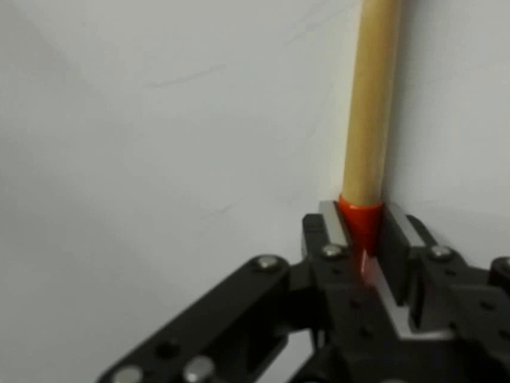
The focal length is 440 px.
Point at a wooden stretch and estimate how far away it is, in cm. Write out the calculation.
Location: (370, 97)
Edge pixels: (349, 110), (391, 114)
Span in pixels = √((391 − 349)² + (114 − 110)²) = 42 px
Real span ≈ 1.4 cm
Distance from the camera = focal length × real span / span in pixels = 440 × 1.4 / 42 = 14.7 cm
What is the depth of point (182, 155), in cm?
16.9
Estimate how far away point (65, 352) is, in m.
0.227
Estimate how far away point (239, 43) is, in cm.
14.7
